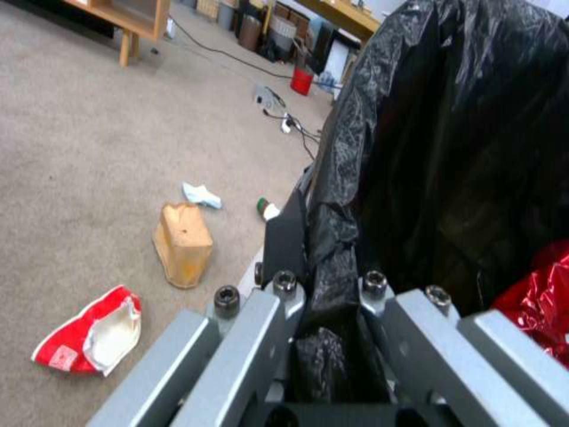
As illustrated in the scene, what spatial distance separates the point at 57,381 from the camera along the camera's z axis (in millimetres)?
445

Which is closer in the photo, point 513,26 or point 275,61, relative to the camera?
point 513,26

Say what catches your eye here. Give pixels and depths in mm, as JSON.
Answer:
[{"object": "flattened red-white paper cup", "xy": [89, 333], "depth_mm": 452}, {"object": "tissue", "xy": [202, 194], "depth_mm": 901}, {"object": "brown paper bag", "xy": [182, 243], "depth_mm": 649}, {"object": "black liner", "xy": [463, 148], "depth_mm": 186}]

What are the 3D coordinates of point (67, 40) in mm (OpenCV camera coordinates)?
(-1063, -630, 1397)

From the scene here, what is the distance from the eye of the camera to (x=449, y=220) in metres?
0.214

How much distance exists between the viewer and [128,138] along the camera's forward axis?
1.011 metres

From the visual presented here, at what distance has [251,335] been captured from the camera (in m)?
0.077

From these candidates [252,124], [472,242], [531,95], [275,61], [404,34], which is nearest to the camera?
[404,34]

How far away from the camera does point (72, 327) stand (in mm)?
483

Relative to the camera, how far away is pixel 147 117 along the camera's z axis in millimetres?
1176

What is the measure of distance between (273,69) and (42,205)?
2725mm

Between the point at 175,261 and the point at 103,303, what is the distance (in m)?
0.152

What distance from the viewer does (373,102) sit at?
0.425 ft

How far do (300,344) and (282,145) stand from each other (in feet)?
4.985

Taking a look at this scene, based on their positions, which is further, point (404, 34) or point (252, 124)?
point (252, 124)

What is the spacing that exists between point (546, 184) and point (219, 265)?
0.678m

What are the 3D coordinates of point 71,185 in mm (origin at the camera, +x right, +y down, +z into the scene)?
(-555, -50, 742)

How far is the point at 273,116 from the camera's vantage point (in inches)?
72.68
